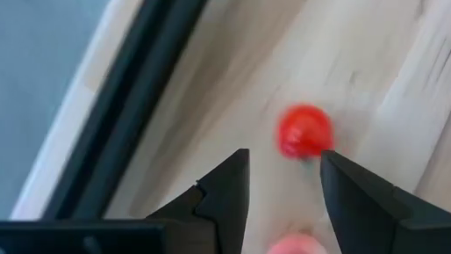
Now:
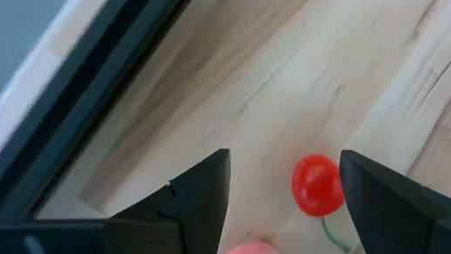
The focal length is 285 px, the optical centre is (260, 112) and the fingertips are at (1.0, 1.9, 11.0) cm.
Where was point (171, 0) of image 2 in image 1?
[184, 19]
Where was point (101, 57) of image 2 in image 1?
[130, 81]
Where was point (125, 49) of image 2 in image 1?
[150, 70]
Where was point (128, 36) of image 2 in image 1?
[151, 58]
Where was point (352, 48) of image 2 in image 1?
[360, 34]
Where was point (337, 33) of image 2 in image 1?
[343, 22]
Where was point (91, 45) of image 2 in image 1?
[121, 72]
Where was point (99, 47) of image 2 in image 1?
[128, 73]
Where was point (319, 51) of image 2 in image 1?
[329, 42]
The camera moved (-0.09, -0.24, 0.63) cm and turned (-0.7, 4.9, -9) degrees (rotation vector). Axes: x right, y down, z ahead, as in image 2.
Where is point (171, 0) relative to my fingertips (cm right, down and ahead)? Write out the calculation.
Match in image 1: (184, 19)
Lens distortion: small
Without the rotation = (184, 19) rotated by (0.7, -4.9, 9) degrees = (173, 0)
Parallax in x = 173 - 171 = 2 px, too small to triangulate
Depth by eye ≈ 10.8 cm
Right of the camera = (x - centre x) × depth / focal length = (171 - 260) × 10.8 / 285 = -3.4 cm
Down from the camera = (y - centre y) × depth / focal length = (0 - 112) × 10.8 / 285 = -4.2 cm
Offset = (right, down, depth) - fingertips = (-3.4, -4.2, 10.8) - (1.0, 1.9, 11.0) = (-4.4, -6.1, -0.2) cm
Between the fingers? no
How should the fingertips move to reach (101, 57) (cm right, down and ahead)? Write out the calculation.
Match in image 1: (130, 81)
Lens distortion: small
Without the rotation = (130, 81) rotated by (0.7, -4.9, 9) degrees = (106, 53)
Parallax in x = 106 - 101 = 5 px, too small to triangulate
Depth by eye ≈ 10.2 cm
Right of the camera = (x - centre x) × depth / focal length = (101 - 260) × 10.2 / 285 = -5.7 cm
Down from the camera = (y - centre y) × depth / focal length = (57 - 112) × 10.2 / 285 = -2.0 cm
Offset = (right, down, depth) - fingertips = (-5.7, -2.0, 10.2) - (1.0, 1.9, 11.0) = (-6.7, -3.9, -0.8) cm
Between the fingers? no
